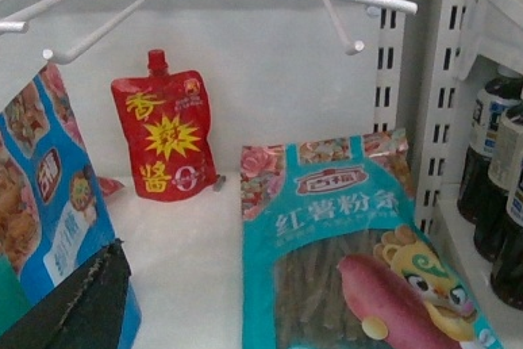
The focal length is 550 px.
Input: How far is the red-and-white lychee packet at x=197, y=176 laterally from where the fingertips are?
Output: I don't see any red-and-white lychee packet in this image.
